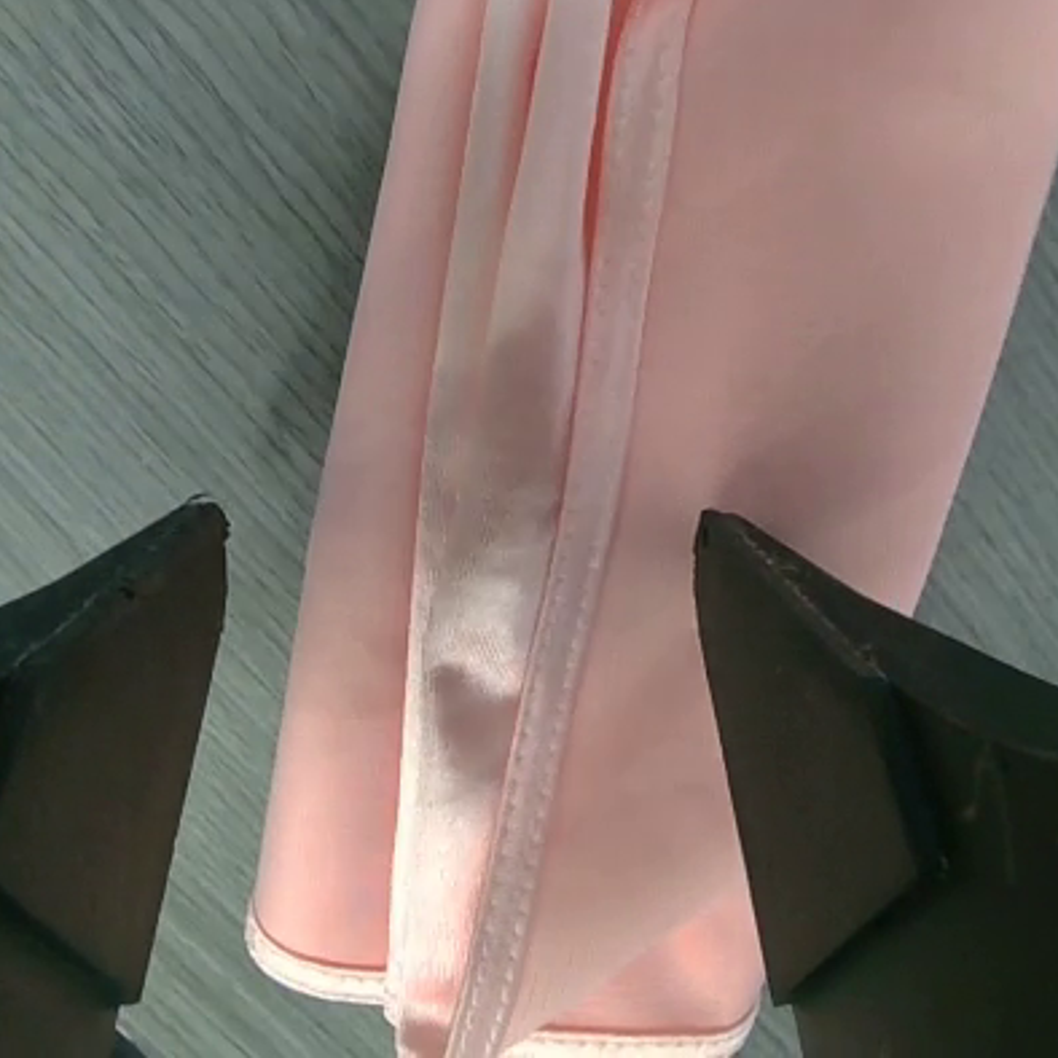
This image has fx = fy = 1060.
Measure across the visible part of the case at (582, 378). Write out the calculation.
Physical size ≈ 8.5 cm
Opposite edges: (352, 339), (971, 445)
Size in the image = √((971 - 352)² + (445 - 339)²) = 628 px
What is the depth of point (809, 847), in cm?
9.9
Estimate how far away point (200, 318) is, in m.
0.16
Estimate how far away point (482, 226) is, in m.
0.13
